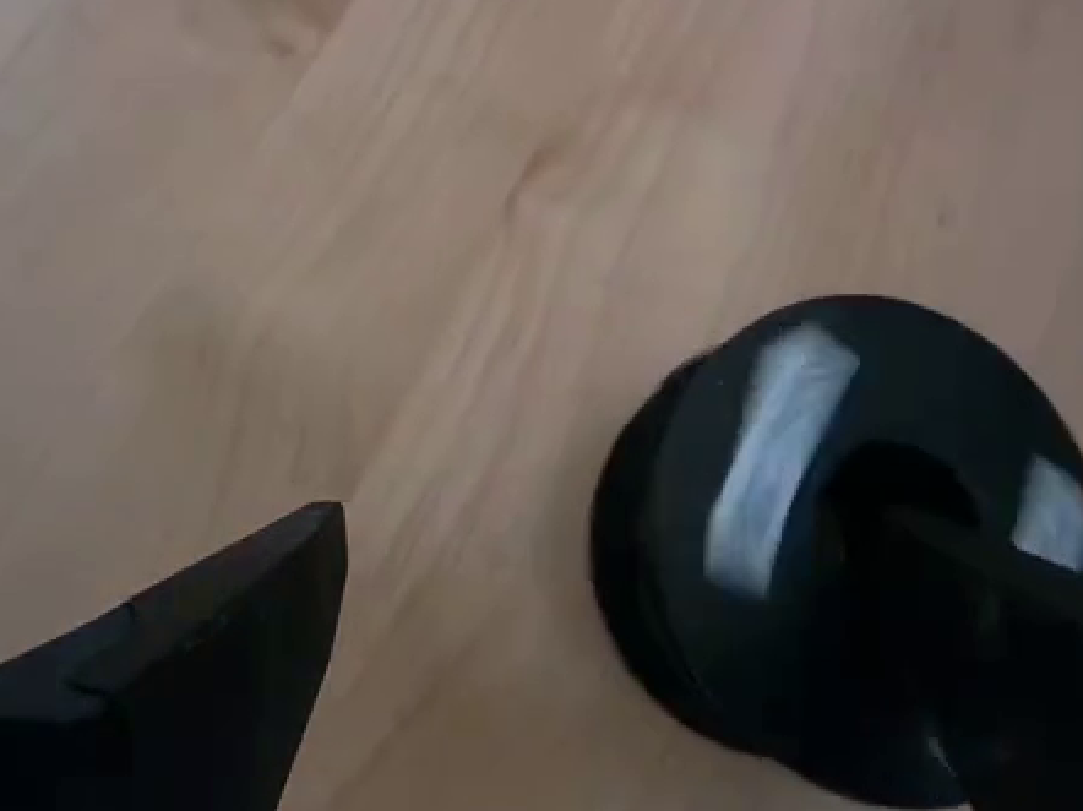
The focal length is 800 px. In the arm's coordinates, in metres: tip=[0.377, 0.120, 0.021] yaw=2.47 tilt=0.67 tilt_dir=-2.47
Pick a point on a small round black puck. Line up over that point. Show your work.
Small round black puck: pixel (819, 542)
Spot straight below the gripper: (606, 540)
Offset right in the image ≈ 0.025 m
Offset up in the image ≈ -0.002 m
Image right, in the arm's axes = (cos(yaw), sin(yaw)) = (cos(2.47), sin(2.47)) = (-0.783, 0.622)
Image up, in the arm's axes = (-sin(yaw), cos(yaw)) = (-0.622, -0.783)
Move = offset right · image right + offset up · image up = 0.025 · (-0.783, 0.622) + (-0.002) · (-0.622, -0.783) = (-0.018, 0.017) m
New position = tip + move = (0.377, 0.120) + (-0.018, 0.017) = (0.359, 0.137) m
Length of the move = √((-0.018)² + 0.017²) = 0.025 m
Already lined up (within 0.02 m)? 0.025 ≥ 0.02, so no
